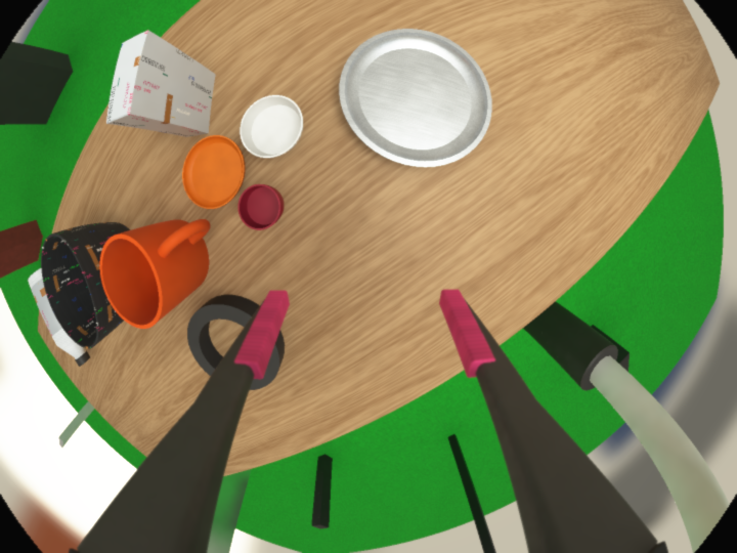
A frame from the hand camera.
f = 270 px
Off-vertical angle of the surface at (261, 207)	90°
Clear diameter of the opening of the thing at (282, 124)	5.1 cm
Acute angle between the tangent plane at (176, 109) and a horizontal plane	90°
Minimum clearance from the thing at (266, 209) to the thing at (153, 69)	7.5 cm
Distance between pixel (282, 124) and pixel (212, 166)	7.5 cm
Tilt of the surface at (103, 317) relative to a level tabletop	90°
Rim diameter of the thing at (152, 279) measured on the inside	7.4 cm
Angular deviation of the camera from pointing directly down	19°
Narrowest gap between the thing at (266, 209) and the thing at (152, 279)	2.6 cm
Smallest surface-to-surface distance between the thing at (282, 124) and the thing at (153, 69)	4.2 cm
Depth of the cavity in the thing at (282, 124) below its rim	1.5 cm
